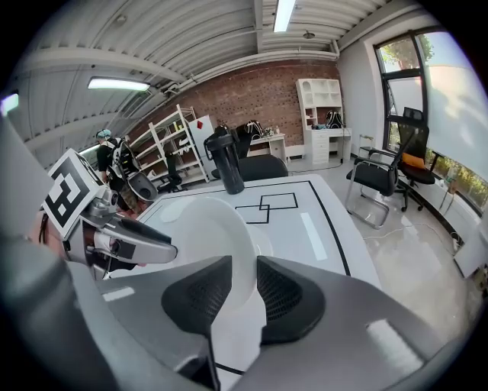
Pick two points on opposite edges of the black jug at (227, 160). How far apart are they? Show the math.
Physical span ≈ 18.9 cm
Edges: (213, 134), (243, 187)
Apparent span = √((243 - 213)² + (187 - 134)²) = 61 px
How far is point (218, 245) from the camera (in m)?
0.134
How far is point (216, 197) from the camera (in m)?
0.408
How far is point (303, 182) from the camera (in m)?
0.345
